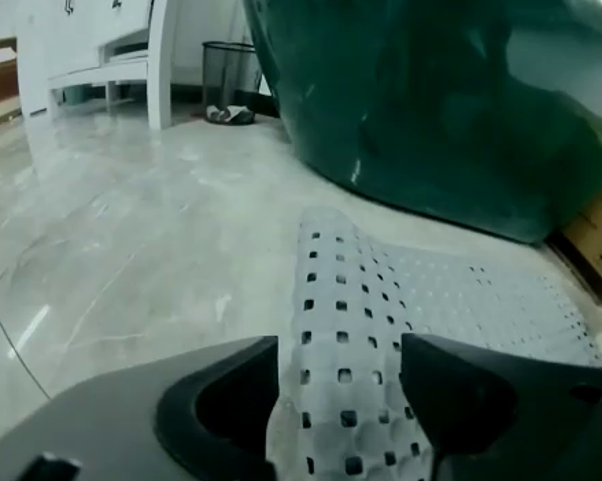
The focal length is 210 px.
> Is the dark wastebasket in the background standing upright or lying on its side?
The wastebasket is standing upright.
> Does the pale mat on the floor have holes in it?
Yes, the mat has many small holes in it.
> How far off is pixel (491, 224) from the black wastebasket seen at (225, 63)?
Just about 37.3 in.
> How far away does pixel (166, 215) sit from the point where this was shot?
I'd say 10.4 in.
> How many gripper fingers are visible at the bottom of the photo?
Two gripper fingers are visible.
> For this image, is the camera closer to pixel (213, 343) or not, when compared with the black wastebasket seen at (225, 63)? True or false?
true
